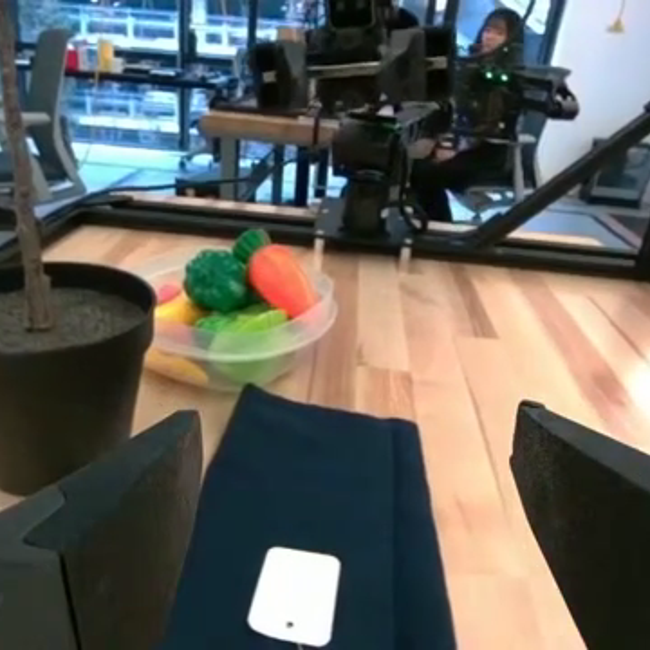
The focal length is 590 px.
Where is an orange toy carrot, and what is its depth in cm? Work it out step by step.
Position in the image: (278, 278)
Edge pixels: (258, 249), (300, 312)
Size in pixels = √((300 − 258)² + (312 − 249)²) = 76 px
Real size ≈ 6.0 cm
Depth = focal length × real size ÷ size in pixels = 590 × 6.0 ÷ 76 = 46.6 cm
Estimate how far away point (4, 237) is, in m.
0.663
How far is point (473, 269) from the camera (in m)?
0.717
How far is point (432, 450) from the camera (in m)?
0.382
